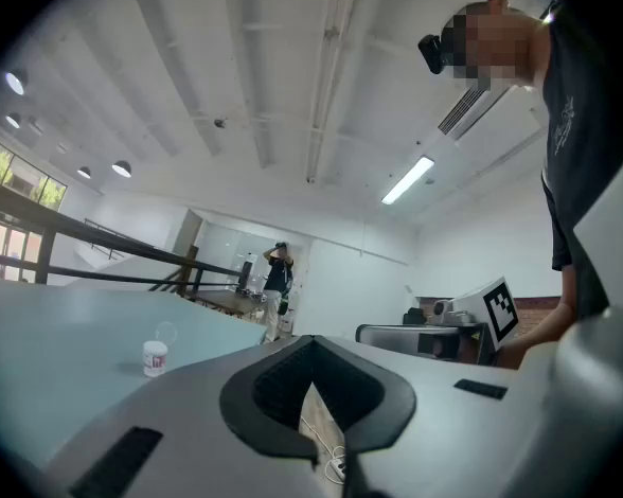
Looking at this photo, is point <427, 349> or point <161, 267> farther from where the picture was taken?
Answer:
point <161, 267>
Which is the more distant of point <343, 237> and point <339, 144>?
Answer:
point <343, 237>
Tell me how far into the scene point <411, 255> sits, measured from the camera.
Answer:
3.68 metres
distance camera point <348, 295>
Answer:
3.41 metres
